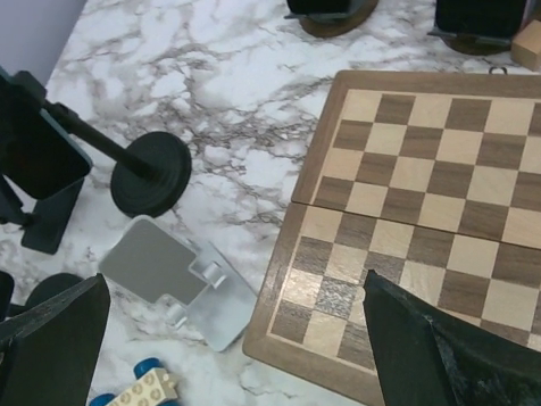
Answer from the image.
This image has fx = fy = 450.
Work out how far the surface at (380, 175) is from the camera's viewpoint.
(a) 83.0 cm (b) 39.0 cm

(b) 39.0 cm

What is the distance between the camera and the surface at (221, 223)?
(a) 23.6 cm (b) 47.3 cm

(b) 47.3 cm

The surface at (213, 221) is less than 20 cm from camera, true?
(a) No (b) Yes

(a) No

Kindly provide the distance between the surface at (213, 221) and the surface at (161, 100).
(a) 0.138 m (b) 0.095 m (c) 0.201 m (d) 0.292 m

(c) 0.201 m

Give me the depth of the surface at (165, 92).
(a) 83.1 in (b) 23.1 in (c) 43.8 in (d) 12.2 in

(b) 23.1 in

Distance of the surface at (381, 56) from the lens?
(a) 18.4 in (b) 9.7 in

(a) 18.4 in

